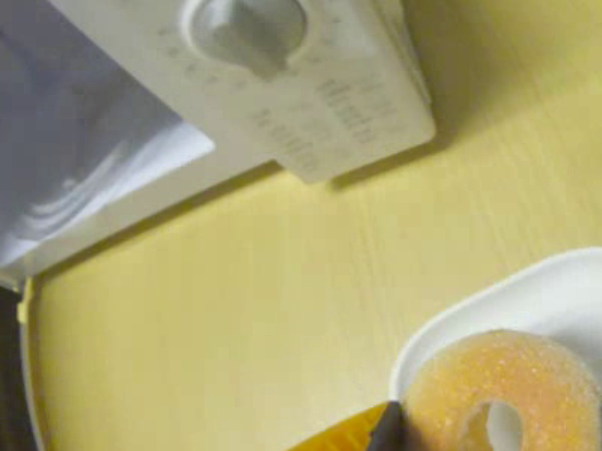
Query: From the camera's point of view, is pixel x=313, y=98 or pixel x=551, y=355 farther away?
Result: pixel x=313, y=98
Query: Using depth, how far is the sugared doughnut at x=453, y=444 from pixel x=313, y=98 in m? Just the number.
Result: 0.161
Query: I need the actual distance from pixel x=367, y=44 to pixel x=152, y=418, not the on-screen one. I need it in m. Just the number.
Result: 0.277
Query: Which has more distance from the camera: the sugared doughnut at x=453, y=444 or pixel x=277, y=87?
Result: pixel x=277, y=87
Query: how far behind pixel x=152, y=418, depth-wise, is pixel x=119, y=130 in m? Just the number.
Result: 0.056
